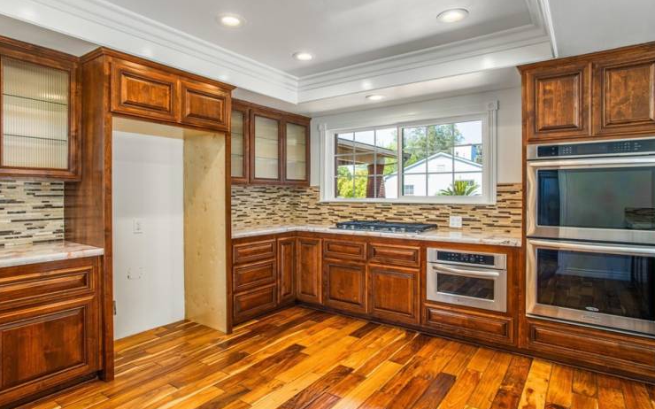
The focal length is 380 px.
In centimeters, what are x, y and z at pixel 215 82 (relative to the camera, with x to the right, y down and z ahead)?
(-96, -105, 327)

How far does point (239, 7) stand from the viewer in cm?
255

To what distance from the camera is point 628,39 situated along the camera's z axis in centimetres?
246

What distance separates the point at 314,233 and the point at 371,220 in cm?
73

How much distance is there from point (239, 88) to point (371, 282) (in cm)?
225

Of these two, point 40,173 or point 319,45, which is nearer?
point 40,173

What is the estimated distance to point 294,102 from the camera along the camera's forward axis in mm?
4121

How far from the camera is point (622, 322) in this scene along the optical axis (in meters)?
2.67

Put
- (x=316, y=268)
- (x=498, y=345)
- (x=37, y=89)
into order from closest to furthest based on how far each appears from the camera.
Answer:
(x=37, y=89) → (x=498, y=345) → (x=316, y=268)

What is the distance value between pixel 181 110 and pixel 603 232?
325 cm

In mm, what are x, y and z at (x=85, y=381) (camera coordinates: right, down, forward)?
(-1644, 1205, 2578)

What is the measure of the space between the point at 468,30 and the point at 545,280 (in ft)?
6.47

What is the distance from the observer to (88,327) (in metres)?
2.55

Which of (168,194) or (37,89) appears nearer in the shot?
(37,89)

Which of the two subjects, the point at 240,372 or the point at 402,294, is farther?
the point at 402,294

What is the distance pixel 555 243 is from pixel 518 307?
0.59 metres

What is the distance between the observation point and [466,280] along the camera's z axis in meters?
3.26

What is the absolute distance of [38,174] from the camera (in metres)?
2.53

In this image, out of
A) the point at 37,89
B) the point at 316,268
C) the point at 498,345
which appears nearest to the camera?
the point at 37,89

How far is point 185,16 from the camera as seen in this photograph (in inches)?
105

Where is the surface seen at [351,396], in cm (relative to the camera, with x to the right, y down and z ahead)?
(15, 123, 245)

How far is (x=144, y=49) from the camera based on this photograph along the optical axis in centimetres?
277

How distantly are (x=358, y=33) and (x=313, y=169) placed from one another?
2.20 m
